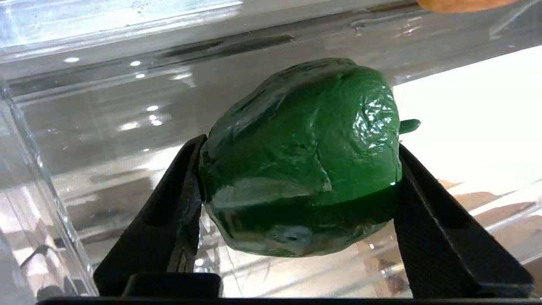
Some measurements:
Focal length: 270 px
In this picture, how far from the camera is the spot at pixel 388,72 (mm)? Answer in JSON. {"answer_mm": 234}
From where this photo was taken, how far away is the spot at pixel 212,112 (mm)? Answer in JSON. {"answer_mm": 202}
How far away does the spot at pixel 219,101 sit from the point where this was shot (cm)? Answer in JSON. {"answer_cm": 20.5}
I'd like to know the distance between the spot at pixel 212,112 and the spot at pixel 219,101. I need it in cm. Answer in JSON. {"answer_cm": 1.0}
